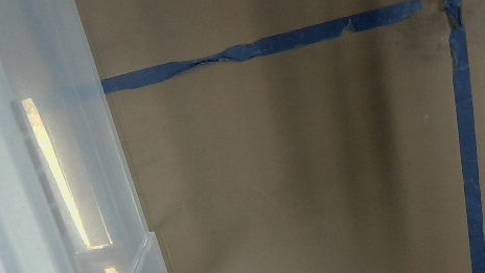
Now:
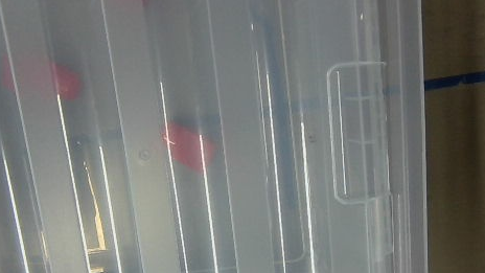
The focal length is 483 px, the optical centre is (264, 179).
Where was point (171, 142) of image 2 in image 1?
out of view
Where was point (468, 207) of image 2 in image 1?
[379, 221]
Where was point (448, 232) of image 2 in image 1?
[352, 257]
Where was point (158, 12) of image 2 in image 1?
out of view
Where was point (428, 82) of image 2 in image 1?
[290, 34]
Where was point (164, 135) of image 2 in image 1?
out of view
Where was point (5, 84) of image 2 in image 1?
out of view
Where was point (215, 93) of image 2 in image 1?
out of view
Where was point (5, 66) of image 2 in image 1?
out of view
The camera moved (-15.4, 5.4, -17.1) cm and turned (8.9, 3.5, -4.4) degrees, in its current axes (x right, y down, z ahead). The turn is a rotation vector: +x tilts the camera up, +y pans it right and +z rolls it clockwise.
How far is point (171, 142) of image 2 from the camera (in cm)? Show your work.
In image 1: out of view, so can't triangulate
Depth by eye ≈ 32.6 cm
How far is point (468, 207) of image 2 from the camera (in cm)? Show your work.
In image 1: (379, 221)
Lens distortion: small
With the camera's turn undone = (379, 221) rotated by (-8.9, -3.5, 4.4) degrees = (344, 305)
Disparity in x = 344 − 468 = -124 px
Pixels from centre = 344 − 264 = 80 px
Depth = (focal length × move right − pixels from centre × move ahead) / disparity = (483 × (-15.4) − 80 × (-17.1)) / (-124) = (-7438.2 − (-1368)) / (-124) = -6070.2 / (-124) = 49.0 cm
